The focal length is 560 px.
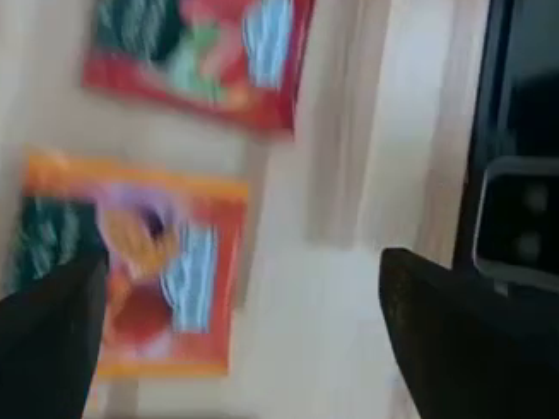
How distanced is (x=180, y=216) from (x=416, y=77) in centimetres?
11.8

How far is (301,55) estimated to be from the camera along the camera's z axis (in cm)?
19.6

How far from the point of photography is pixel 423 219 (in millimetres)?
240

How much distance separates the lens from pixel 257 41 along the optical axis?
186 millimetres

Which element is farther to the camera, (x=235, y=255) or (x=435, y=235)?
(x=435, y=235)

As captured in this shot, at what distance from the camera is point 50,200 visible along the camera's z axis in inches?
6.07

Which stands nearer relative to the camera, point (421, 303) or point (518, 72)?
point (421, 303)

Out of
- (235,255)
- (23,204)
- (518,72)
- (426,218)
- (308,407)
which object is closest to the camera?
(23,204)

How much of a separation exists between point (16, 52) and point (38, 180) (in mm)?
37

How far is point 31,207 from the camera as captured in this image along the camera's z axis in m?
0.152

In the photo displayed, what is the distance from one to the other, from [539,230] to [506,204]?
0.053ft

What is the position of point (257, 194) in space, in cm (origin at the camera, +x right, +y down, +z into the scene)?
(-0.8, -0.5, 19.5)

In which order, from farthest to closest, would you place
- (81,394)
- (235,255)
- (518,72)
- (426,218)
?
(518,72)
(426,218)
(235,255)
(81,394)

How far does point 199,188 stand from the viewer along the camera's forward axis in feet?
0.591

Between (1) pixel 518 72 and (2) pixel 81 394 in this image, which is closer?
(2) pixel 81 394

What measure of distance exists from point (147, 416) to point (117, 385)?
0.016 m

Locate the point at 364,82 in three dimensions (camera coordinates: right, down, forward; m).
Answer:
(0.032, -0.049, 0.219)

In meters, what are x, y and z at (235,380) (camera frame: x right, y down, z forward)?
(-0.016, 0.059, 0.195)

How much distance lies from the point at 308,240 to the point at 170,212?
0.187 ft

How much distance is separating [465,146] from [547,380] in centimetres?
19.5

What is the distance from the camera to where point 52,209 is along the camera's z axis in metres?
0.155

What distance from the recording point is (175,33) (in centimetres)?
17.0

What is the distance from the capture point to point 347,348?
222 millimetres
